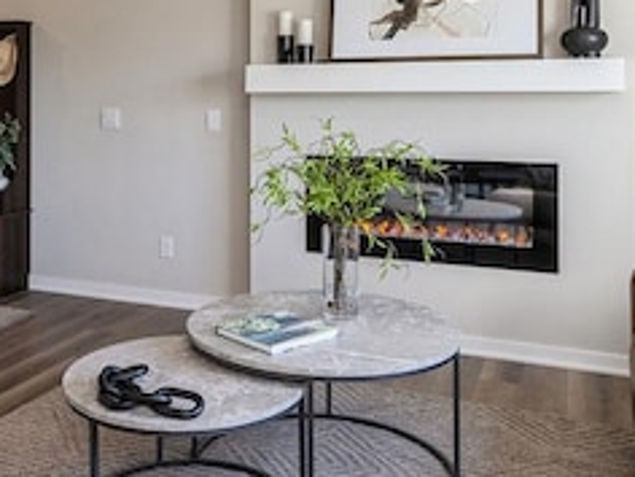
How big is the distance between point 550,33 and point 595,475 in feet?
6.31

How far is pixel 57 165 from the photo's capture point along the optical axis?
4805 mm

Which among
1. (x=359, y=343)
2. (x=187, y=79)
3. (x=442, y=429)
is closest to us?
(x=359, y=343)

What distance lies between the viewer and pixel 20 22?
4657 mm

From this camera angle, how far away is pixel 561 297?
3.86 metres

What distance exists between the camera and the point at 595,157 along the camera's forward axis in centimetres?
374

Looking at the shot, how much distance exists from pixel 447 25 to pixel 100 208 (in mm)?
2281

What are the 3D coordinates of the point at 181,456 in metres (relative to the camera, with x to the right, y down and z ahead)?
(-0.46, 0.71, 2.72)

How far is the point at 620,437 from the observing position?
3.07m

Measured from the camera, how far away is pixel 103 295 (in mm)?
4794

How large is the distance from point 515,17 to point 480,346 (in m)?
1.53

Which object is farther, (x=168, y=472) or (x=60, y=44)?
(x=60, y=44)

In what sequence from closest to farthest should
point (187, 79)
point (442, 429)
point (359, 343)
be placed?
point (359, 343), point (442, 429), point (187, 79)

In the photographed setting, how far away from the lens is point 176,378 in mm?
2215

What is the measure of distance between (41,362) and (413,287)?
178 centimetres

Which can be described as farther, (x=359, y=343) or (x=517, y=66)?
(x=517, y=66)

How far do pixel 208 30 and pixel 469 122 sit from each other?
1541mm

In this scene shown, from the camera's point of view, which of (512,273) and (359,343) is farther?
(512,273)

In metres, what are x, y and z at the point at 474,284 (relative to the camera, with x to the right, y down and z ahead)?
(0.72, 0.20, 3.98)

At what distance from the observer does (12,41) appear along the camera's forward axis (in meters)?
4.66

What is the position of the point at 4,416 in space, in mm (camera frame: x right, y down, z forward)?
(-1184, 663, 3016)

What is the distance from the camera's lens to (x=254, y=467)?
8.75 feet

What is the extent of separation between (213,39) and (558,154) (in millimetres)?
1904
